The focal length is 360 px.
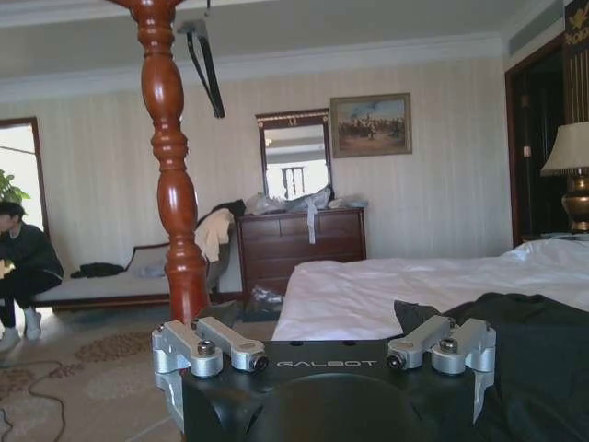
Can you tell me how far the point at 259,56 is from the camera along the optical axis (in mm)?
3745

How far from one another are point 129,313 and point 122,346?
0.976m

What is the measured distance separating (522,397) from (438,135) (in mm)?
3714

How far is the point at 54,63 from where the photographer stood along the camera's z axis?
11.692 ft

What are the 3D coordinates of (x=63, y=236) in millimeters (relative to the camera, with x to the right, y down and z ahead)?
(-2548, 120, 3942)

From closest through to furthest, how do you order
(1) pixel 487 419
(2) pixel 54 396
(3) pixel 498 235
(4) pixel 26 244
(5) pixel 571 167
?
(1) pixel 487 419, (2) pixel 54 396, (5) pixel 571 167, (4) pixel 26 244, (3) pixel 498 235

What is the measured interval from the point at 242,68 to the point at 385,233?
2.282 meters

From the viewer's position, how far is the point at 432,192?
3766mm

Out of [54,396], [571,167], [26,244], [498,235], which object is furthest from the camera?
[498,235]

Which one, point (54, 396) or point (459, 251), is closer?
point (54, 396)

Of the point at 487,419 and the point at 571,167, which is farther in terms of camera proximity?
the point at 571,167

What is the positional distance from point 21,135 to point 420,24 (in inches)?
169.64

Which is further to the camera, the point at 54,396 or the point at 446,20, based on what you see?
the point at 446,20

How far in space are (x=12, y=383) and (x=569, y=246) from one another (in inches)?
121.36

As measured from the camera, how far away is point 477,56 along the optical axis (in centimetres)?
367.7

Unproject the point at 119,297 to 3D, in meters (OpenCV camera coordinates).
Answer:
(-1.553, 0.637, 3.160)

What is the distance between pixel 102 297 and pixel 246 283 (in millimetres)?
1259

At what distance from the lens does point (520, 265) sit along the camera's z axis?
1.540m

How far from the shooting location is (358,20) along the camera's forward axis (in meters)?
3.196

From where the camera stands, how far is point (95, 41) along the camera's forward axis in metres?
3.198

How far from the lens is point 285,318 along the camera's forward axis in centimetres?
102.6

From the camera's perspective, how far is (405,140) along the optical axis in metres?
3.740

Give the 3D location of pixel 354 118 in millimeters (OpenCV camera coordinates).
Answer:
(604, -1107, 3749)
